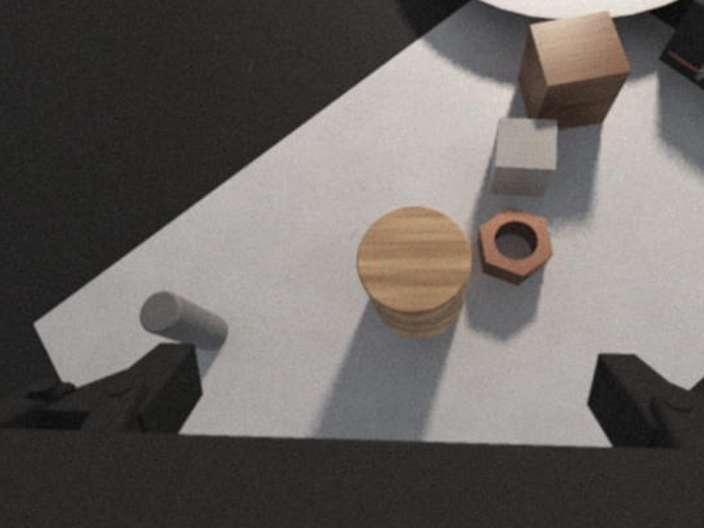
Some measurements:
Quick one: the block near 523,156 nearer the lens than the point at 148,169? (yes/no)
Yes
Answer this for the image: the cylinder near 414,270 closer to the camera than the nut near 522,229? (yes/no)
Yes
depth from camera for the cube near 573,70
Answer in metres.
Close to 0.218 m.
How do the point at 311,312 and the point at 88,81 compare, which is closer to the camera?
The point at 311,312 is nearer the lens.
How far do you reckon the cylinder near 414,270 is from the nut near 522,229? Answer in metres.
Best guess: 0.080 m.
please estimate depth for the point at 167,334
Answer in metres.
Close to 0.203 m.
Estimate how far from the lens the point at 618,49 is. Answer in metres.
That's 0.217 m.
